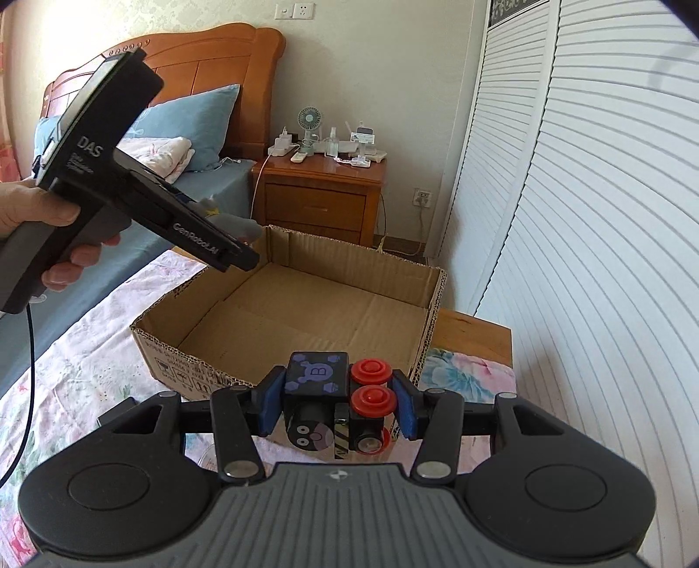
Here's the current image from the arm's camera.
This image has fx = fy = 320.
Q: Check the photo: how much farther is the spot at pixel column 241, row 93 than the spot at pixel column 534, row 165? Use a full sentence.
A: Relative to the spot at pixel column 534, row 165, the spot at pixel column 241, row 93 is further back by 56.4 centimetres.
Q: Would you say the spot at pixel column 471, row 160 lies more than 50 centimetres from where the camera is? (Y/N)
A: Y.
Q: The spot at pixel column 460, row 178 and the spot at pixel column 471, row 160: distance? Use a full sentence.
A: The estimated distance from the spot at pixel column 471, row 160 to the spot at pixel column 460, row 178 is 16.2 centimetres.
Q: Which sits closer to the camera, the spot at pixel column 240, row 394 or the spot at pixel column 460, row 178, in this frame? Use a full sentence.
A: Weighing the spot at pixel column 240, row 394 against the spot at pixel column 460, row 178 for camera distance, the nearer is the spot at pixel column 240, row 394.
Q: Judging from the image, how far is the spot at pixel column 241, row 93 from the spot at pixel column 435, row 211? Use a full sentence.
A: The real-world distance between the spot at pixel column 241, row 93 and the spot at pixel column 435, row 211 is approximately 102.7 centimetres.
